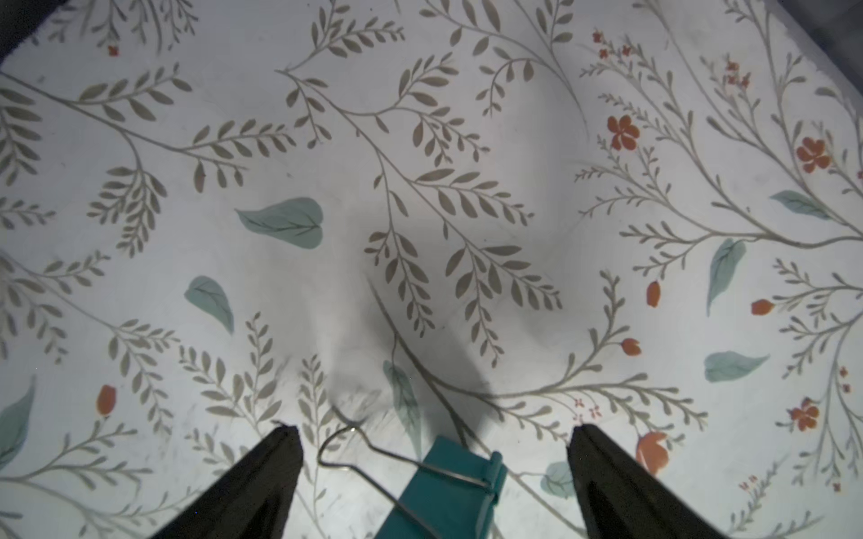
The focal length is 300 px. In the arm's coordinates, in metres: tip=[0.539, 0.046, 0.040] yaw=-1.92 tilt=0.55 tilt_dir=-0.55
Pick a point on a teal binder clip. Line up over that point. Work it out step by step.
Teal binder clip: pixel (445, 506)
Going straight down, the gripper lands at: (424, 409)
Gap right in the picture ≈ 0.004 m
Gap up in the picture ≈ -0.016 m
Picture right, in the arm's axes = (cos(yaw), sin(yaw)) = (cos(-1.92), sin(-1.92)) = (-0.342, -0.940)
Picture up, in the arm's axes = (-sin(yaw), cos(yaw)) = (0.940, -0.342)
Move = gap right × picture right + gap up × picture up = 0.004 × (-0.342, -0.940) + (-0.016) × (0.940, -0.342) = (-0.016, 0.002) m
Goal = tip + move = (0.539, 0.046) + (-0.016, 0.002) = (0.523, 0.048) m
Distance to move = √((-0.016)² + 0.002²) = 0.016 m
Lined up already (within 0.02 m)? 0.016 < 0.02, so yes
